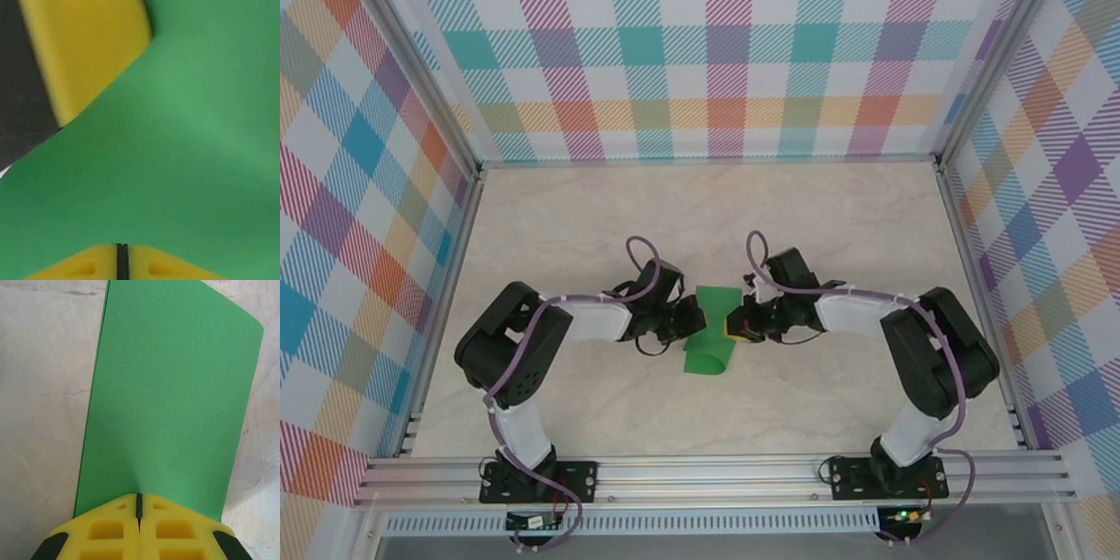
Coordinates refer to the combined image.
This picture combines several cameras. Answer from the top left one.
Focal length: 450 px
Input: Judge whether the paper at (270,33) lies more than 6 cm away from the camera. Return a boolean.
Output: true
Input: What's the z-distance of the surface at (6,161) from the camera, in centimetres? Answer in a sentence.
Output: In this image, the depth of the surface at (6,161) is roughly 11.8 cm.
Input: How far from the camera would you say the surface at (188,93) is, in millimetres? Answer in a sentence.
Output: Measured from the camera, the surface at (188,93) is 127 mm away.
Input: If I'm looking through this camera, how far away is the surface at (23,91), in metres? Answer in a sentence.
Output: The surface at (23,91) sits 0.110 m from the camera.
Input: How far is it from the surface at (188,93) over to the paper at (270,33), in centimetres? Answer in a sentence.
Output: The surface at (188,93) and the paper at (270,33) are 3.2 cm apart.
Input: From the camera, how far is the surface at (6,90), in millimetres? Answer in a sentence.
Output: From the lens, the surface at (6,90) is about 109 mm away.
